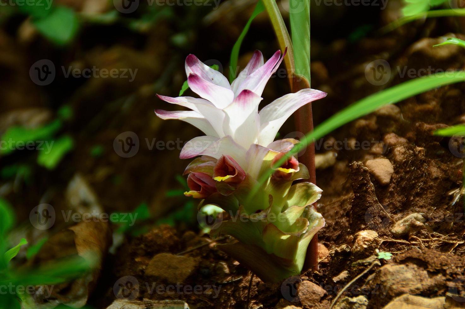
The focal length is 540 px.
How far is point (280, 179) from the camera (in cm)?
35.9
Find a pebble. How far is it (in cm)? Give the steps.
Position in the image: (415, 302)
Endpoints: (384, 307), (445, 302)
Apparent size = √((445 - 384)² + (307 - 302)²) = 61 px
Real size ≈ 3.6 cm
Depth = focal length × real size / apparent size = 540 × 3.6 / 61 = 31.9 cm
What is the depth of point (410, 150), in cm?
42.7
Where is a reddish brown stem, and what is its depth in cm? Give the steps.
Position in the image: (309, 161)
Endpoints: (302, 78), (314, 270)
Apparent size = √((314 - 302)² + (270 - 78)²) = 192 px
Real size ≈ 13.8 cm
Depth = focal length × real size / apparent size = 540 × 13.8 / 192 = 38.8 cm
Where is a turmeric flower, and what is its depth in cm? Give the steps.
Position in the image: (248, 164)
Endpoints: (194, 56), (285, 277)
Apparent size = √((285 - 194)² + (277 - 56)²) = 239 px
Real size ≈ 16.3 cm
Depth = focal length × real size / apparent size = 540 × 16.3 / 239 = 36.8 cm
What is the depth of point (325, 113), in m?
0.551
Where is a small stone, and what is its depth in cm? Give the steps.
Position in the image: (399, 281)
Endpoints: (369, 285), (434, 278)
Apparent size = √((434 - 369)² + (285 - 278)²) = 65 px
Real size ≈ 4.1 cm
Depth = focal length × real size / apparent size = 540 × 4.1 / 65 = 34.1 cm
